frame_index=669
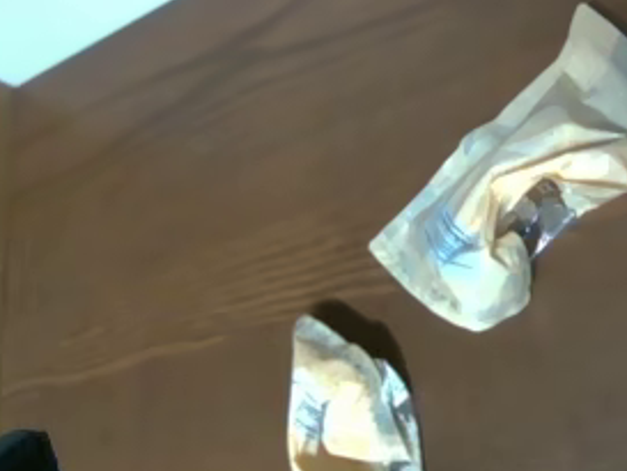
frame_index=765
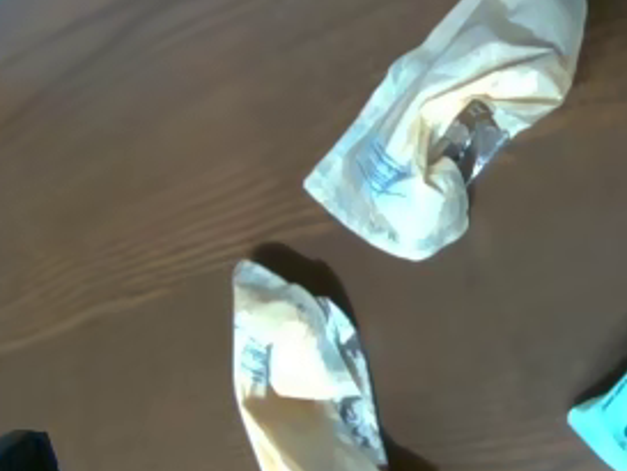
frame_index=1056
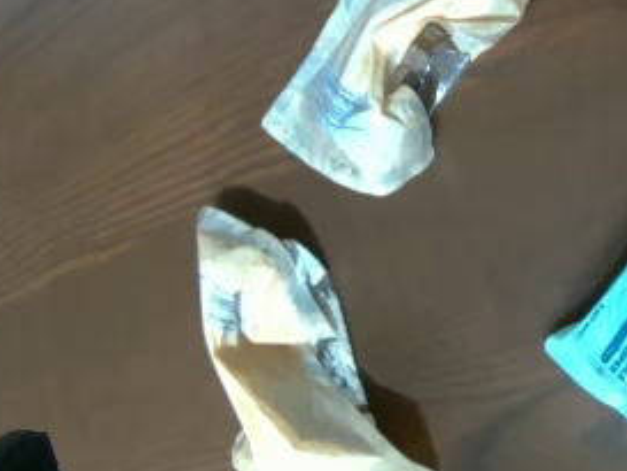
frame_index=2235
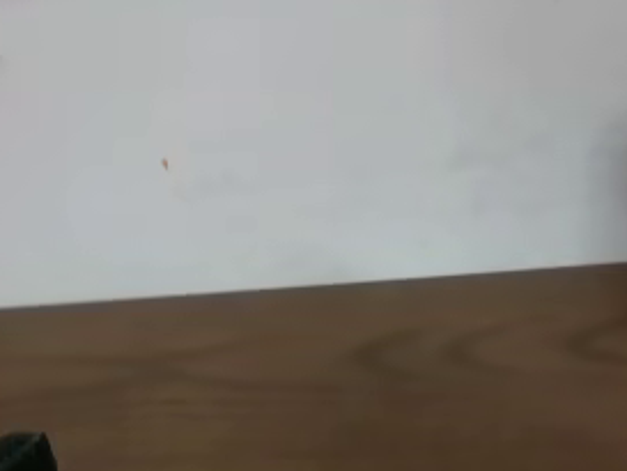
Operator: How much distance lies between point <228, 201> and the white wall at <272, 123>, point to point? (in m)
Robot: ~0.101 m
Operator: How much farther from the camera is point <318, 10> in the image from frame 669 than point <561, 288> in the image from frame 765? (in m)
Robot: 0.208 m
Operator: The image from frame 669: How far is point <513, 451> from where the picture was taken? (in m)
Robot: ~0.455 m
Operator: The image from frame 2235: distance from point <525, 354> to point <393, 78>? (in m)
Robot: ~0.276 m
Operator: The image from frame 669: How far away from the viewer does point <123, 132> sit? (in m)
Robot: ~0.757 m
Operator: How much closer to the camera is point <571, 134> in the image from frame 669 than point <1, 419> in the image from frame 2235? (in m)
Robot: 0.308 m
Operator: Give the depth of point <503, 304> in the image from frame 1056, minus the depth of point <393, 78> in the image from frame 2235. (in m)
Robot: -0.203 m
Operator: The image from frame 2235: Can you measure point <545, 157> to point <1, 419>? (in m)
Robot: ~0.556 m
